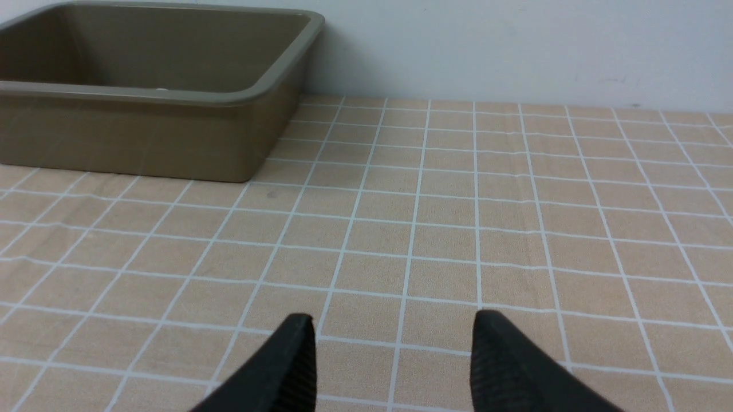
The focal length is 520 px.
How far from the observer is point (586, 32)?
51.9 centimetres

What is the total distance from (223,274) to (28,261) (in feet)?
0.45

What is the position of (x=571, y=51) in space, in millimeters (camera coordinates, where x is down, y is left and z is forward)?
(-167, -197, 531)

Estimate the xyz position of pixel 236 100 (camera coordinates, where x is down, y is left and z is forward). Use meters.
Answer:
(-0.080, 0.097, 0.360)

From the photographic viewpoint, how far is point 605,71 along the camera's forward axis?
54.0 cm

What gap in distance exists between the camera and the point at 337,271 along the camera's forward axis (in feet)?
1.16

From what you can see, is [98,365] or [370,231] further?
[370,231]

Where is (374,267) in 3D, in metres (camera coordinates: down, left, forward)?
(0.036, 0.002, 0.356)

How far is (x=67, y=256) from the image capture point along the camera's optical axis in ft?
1.20

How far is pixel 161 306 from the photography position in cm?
32.6

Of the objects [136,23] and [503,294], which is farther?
[136,23]

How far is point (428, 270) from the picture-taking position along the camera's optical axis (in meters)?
0.35

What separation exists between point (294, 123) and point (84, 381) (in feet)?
1.05

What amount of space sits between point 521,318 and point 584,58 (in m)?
0.33

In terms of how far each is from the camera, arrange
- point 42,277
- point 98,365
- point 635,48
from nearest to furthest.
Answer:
1. point 98,365
2. point 42,277
3. point 635,48

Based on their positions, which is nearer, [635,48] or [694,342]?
[694,342]

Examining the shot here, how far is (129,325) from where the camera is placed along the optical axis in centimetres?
31.4

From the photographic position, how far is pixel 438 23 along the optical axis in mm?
531

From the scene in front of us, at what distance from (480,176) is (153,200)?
0.891ft

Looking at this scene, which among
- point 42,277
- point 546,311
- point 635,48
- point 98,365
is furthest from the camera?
point 635,48

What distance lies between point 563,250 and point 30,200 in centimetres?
41.5

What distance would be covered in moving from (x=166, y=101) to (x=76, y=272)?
13.1 centimetres

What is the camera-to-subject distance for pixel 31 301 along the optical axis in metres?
0.33
